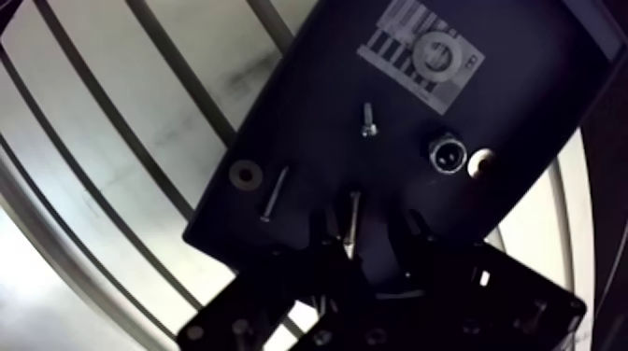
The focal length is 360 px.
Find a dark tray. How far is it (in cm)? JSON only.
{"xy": [518, 110], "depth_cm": 15.3}
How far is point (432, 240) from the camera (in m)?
0.134
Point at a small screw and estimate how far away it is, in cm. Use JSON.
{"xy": [369, 128], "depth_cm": 15.7}
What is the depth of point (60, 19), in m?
0.151
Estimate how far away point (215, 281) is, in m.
0.224
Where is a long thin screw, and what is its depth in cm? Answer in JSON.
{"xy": [264, 217], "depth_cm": 18.1}
